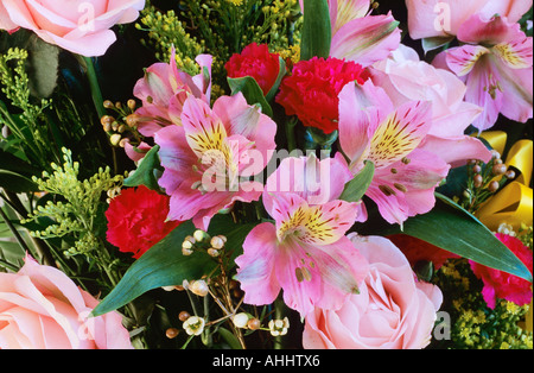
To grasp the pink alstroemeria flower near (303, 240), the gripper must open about 0.06 m.
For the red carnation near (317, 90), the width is 0.04 m.
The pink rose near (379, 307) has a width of 0.06 m.
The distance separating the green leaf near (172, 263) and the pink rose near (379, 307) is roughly 0.10 m.
